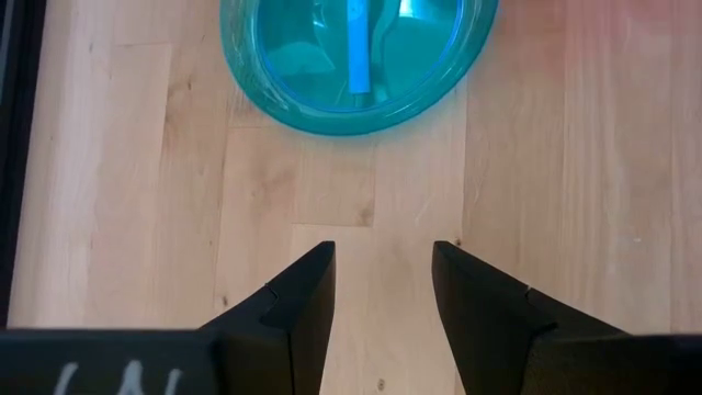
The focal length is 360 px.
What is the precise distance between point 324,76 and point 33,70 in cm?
22.1

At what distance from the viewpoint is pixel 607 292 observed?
168 millimetres

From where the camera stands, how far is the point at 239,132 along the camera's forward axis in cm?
21.7

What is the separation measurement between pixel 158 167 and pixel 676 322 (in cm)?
29.3

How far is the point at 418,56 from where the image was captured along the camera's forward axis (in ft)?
0.643

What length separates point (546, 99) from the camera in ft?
0.591

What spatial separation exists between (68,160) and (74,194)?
0.081 feet

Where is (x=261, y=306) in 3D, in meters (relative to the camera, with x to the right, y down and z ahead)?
(-0.017, 0.020, 0.066)

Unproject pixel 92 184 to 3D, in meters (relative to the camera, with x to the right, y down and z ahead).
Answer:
(-0.177, -0.011, 0.239)

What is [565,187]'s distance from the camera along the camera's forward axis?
17.5 cm

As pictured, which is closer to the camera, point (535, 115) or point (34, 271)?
point (535, 115)

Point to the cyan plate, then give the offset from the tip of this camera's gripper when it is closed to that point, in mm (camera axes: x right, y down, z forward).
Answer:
[313, 71], offset (-34, -95, 100)

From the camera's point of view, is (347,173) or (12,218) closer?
(347,173)

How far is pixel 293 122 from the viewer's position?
0.666ft

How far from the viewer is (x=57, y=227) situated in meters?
0.243

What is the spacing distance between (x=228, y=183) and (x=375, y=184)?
9.1cm

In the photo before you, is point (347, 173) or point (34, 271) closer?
point (347, 173)

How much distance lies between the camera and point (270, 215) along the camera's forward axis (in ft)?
0.685
